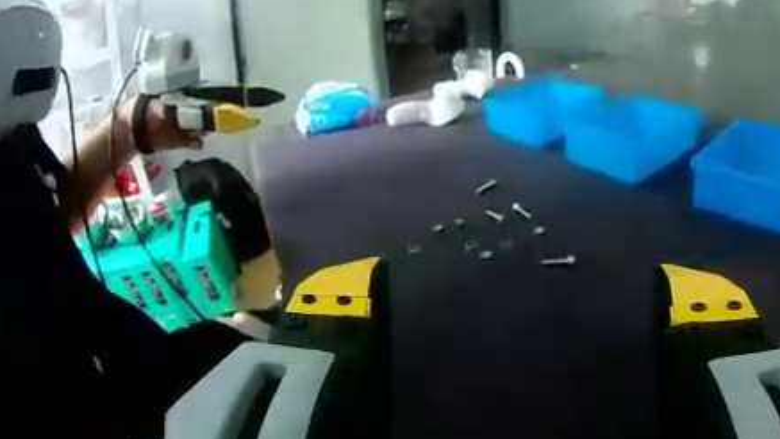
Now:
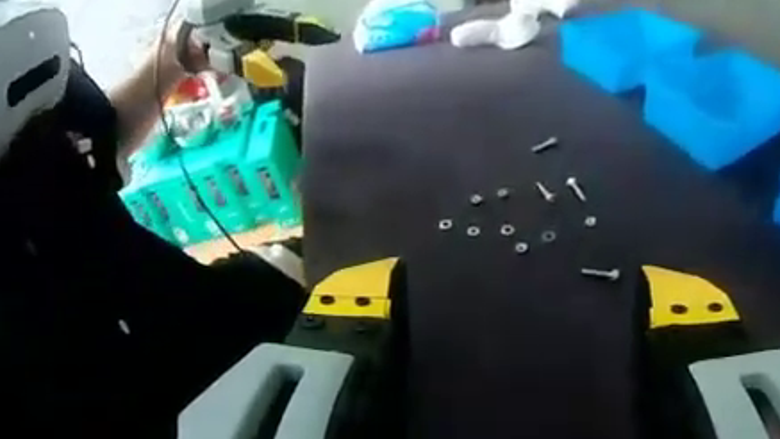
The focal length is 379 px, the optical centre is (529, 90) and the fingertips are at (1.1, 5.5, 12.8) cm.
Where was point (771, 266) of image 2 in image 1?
[704, 237]
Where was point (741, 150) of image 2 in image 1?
[657, 165]
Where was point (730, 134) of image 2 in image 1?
[643, 149]
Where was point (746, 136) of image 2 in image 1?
[659, 154]
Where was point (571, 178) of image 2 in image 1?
[516, 204]
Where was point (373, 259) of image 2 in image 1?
[354, 260]
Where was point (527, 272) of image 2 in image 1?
[494, 271]
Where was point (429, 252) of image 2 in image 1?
[403, 270]
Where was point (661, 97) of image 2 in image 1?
[580, 139]
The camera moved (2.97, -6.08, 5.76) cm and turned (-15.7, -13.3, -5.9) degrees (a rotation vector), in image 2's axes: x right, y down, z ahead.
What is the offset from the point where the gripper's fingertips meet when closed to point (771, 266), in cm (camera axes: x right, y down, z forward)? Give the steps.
Same point in image 1: (704, 237)
Lens distortion: too large to triangulate
Depth ≈ 21.3 cm
Right of the camera ≈ 17.7 cm
Down from the camera ≈ 12.9 cm
Offset = (right, down, depth) - fingertips = (17.7, 12.9, 21.3) - (1.1, 5.5, 12.8) = (16.6, 7.4, 8.5) cm
Is that point where the fingertips would close? no
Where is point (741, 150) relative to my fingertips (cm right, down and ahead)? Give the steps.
Same point in image 1: (657, 165)
Lens distortion: large, but it has little effect on this depth
Corrected for the turn = (657, 165) rotated by (15.7, 13.3, 5.9) degrees = (757, 81)
Parallax in y = 81 - 150 = -69 px
Pixels from centre = 81 - 90 = -9 px
Depth = (focal length * move down - pixels from centre * move ahead) / parallax = (379 * (-6.08) - (-9) * 5.76) / (-69) = (-2304.32 - (-51.84)) / (-69) = -2252.48 / (-69) = 32.6 cm
Right of the camera ≈ 20.7 cm
Down from the camera ≈ 5.9 cm
Offset = (right, down, depth) - fingertips = (20.7, 5.9, 32.6) - (1.1, 5.5, 12.8) = (19.6, 0.4, 19.8) cm
Is that point where the fingertips would close? no
